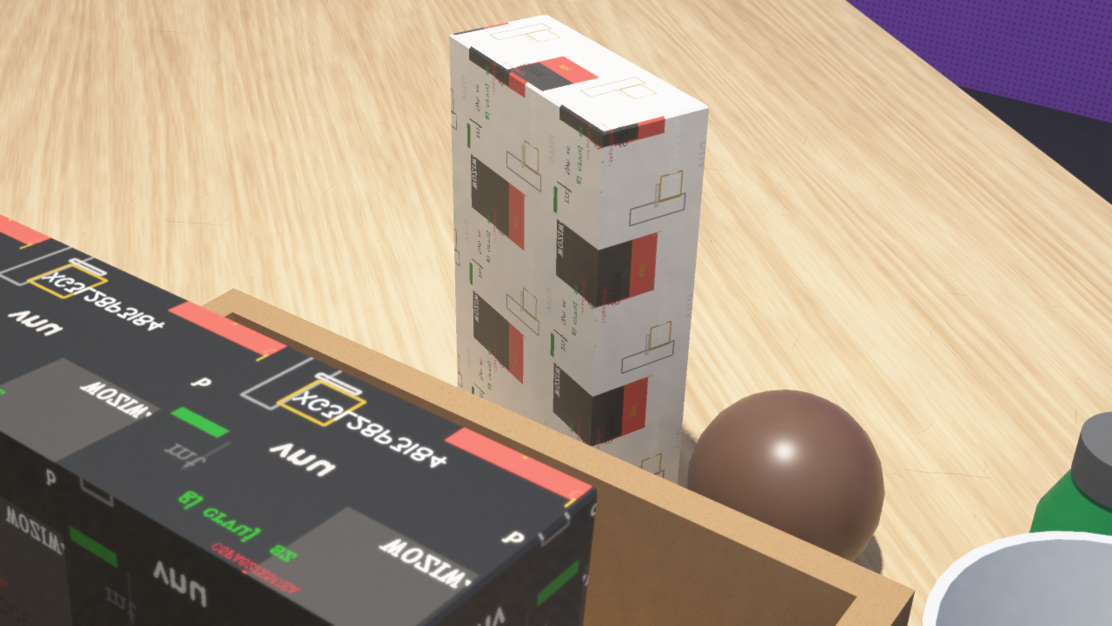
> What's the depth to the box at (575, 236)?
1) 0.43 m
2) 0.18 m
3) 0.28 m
1) 0.43 m
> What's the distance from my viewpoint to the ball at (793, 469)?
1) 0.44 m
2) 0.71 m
1) 0.44 m
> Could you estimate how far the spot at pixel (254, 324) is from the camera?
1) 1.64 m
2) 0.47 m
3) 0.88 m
2) 0.47 m
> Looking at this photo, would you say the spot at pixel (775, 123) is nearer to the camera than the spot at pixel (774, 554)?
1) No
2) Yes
1) No
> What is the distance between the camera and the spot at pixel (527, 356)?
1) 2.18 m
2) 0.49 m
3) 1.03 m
2) 0.49 m
